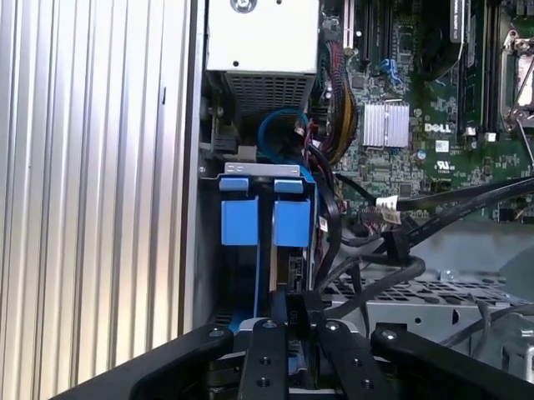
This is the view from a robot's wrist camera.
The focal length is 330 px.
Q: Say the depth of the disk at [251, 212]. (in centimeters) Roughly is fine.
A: 19 cm.
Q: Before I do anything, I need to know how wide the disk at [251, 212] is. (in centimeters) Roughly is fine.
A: 2 cm.
